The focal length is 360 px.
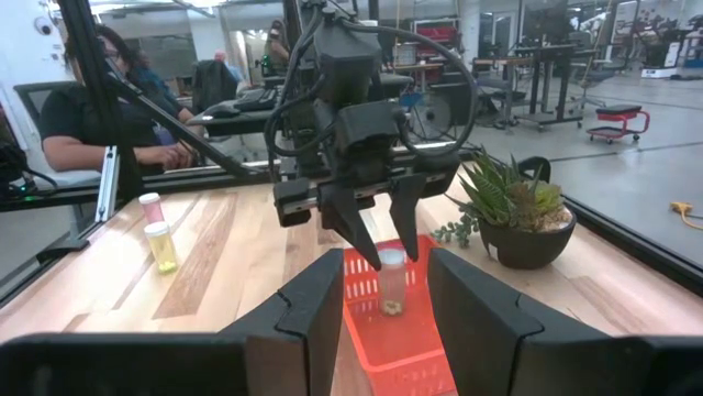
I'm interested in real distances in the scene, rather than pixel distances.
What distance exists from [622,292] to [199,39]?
365.1 cm

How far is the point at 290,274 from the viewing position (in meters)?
0.43

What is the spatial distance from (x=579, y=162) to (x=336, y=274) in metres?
3.29

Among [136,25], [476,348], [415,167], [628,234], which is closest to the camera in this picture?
[476,348]

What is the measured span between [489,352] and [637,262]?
447 millimetres

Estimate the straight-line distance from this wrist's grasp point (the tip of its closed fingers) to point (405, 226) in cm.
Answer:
22.4

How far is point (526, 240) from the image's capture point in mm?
367

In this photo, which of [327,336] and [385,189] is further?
[385,189]

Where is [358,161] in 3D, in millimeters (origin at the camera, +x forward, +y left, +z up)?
(335, -6, 36)

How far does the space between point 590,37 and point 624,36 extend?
1.090ft

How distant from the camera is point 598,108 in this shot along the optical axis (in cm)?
320.3

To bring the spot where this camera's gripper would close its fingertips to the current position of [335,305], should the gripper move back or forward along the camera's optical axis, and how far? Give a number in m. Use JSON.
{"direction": "back", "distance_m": 0.025}

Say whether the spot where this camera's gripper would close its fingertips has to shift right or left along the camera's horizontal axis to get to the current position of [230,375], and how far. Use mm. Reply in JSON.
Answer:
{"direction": "left", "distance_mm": 23}

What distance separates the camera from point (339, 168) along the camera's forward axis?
33.6 centimetres

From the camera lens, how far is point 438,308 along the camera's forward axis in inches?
3.74

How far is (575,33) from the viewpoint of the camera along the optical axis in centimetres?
336.5

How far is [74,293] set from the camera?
0.42m

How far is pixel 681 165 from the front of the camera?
2.61 metres

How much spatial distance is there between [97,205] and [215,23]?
120.59 inches

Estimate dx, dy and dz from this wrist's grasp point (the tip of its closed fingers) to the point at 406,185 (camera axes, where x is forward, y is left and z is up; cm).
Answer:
(23.0, -4.1, 3.2)

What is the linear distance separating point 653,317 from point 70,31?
0.88 meters

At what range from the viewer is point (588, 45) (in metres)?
3.41

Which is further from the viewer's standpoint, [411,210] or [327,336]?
[411,210]

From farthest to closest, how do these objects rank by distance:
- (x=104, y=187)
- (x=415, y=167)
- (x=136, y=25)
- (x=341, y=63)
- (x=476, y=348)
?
(x=136, y=25), (x=104, y=187), (x=415, y=167), (x=341, y=63), (x=476, y=348)

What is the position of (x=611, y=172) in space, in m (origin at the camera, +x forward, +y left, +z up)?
(2.583, -1.897, 0.201)

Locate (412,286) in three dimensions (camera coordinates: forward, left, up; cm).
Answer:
(37.7, -6.4, -9.2)

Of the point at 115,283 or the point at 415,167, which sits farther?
the point at 115,283
